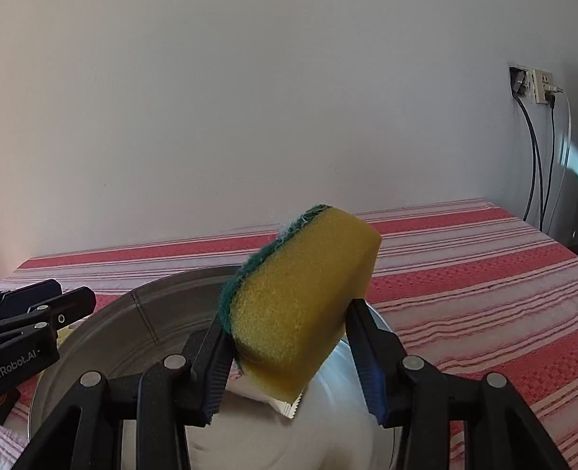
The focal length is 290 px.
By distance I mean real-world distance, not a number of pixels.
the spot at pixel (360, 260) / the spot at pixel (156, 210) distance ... 46.5 centimetres.
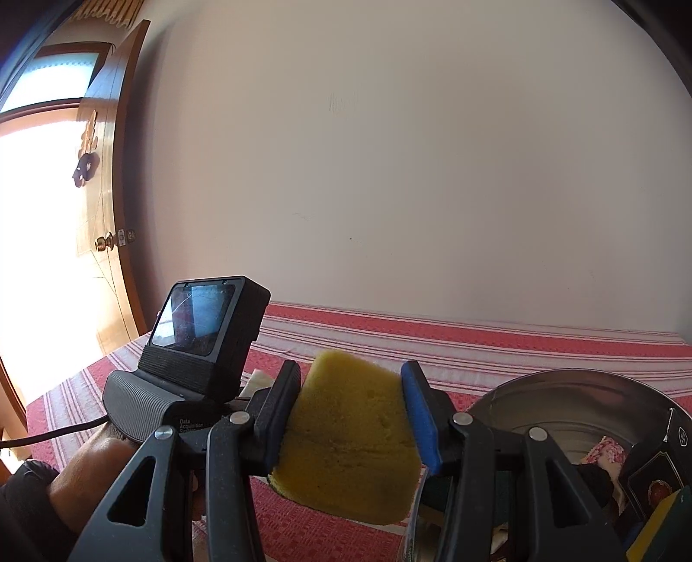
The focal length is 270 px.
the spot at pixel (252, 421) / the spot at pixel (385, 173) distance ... 41.9 centimetres.
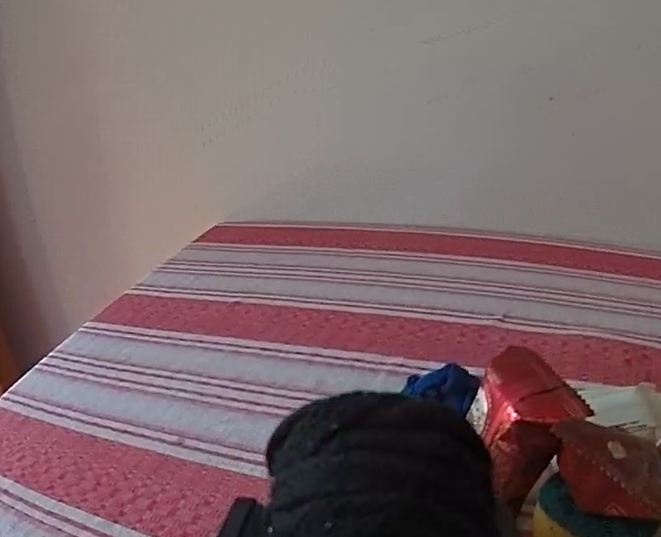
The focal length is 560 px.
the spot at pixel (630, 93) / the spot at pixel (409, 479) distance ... 47.0 centimetres.
